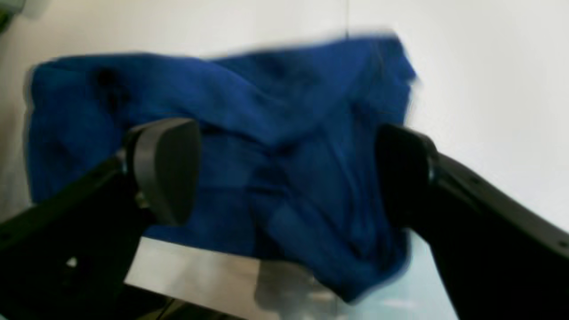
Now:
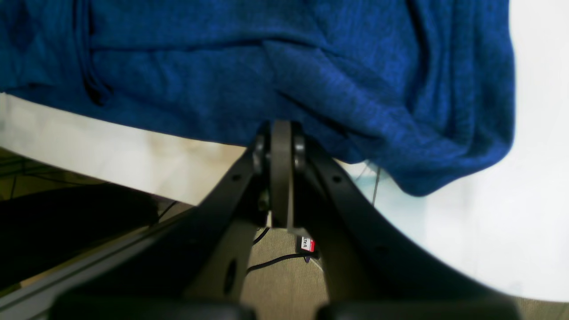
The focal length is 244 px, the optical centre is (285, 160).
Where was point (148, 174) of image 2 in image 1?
[163, 276]
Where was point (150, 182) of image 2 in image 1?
[165, 283]
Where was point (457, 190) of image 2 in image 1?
[399, 291]
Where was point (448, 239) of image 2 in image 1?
out of view
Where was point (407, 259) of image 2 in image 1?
on the gripper
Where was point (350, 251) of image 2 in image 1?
on the gripper
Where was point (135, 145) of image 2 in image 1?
[155, 252]
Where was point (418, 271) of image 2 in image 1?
on the gripper
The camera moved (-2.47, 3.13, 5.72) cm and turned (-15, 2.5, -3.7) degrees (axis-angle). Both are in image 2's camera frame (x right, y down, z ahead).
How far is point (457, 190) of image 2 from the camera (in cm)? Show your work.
Same point in image 1: (399, 291)
Lens distortion: small
With the camera's turn undone = (399, 291) rotated by (15, -2.5, 3.7) degrees = (370, 222)
Parallax in x = 370 − 457 = -87 px
Pixels from centre = 370 − 285 = 85 px
Depth = (focal length × move right − pixels from centre × move ahead) ÷ parallax = (244 × (-2.47) − 85 × 5.72) ÷ (-87) = (-602.68 − 486.2) ÷ (-87) = -1088.88 ÷ (-87) = 12.5 cm
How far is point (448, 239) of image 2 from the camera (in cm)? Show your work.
Same point in image 1: out of view, so can't triangulate
Estimated depth ≈ 13.1 cm
